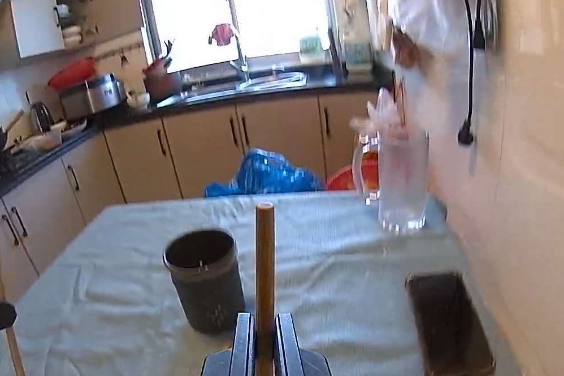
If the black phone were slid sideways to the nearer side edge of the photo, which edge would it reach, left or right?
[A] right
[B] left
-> [A] right
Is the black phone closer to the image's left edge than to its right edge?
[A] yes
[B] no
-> [B] no
